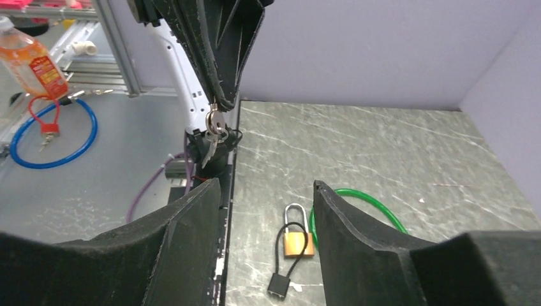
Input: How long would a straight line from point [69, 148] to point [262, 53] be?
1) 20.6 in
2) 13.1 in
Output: 1
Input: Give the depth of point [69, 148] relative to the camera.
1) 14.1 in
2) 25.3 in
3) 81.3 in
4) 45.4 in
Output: 2
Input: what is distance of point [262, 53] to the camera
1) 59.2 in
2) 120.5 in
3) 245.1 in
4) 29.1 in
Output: 4
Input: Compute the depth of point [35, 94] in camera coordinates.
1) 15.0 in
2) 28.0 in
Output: 2
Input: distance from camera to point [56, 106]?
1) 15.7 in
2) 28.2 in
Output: 2
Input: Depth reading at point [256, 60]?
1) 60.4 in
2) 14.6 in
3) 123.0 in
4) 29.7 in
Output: 4
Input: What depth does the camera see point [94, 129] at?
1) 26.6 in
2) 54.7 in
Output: 1
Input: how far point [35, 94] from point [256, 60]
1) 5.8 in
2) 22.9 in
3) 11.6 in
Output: 2
